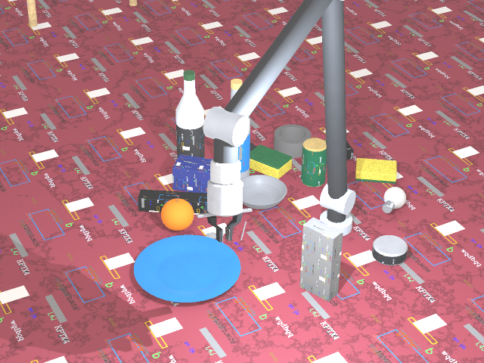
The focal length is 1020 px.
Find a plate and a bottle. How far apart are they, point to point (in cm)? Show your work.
Plate: at (187, 268), depth ≈ 246.2 cm
Bottle: at (190, 120), depth ≈ 270.1 cm
Difference across the image ≈ 37.3 cm
Depth difference = 270.1 - 246.2 = 23.9 cm
Straight-line distance = sqrt(difference across the image^2 + depth difference^2) = sqrt(37.3^2 + 23.9^2) = 44.3 cm
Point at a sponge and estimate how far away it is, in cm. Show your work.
Position in the image: (376, 170)
Edges: (356, 169), (396, 172)
Apparent span = sqrt((396 - 356)^2 + (172 - 169)^2) = 40 px
Actual span ≈ 10.9 cm
Depth = focal length * actual span / apparent span = 1020 * 10.9 / 40 = 277.9 cm
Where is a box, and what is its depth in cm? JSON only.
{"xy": [161, 197], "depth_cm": 264.3}
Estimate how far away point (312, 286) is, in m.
2.386
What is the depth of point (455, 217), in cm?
265.7
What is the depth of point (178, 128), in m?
2.732
